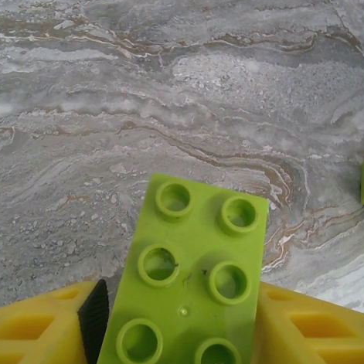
The lime-green six-stud plastic lego brick at (191, 245) appears at a camera distance of 2.9 in.
Of the grey marble table at (72, 114) and the spot at (147, 22), the camera is closer to the grey marble table at (72, 114).
The estimated distance from the spot at (347, 56) to the spot at (248, 331) is 10.5 in.
Measured from the camera, the spot at (248, 331) is 2.7 in away.
Measured from the camera, the spot at (152, 161) is 7.9 in away.
The camera is separated from the spot at (341, 283) by 7.1 in.
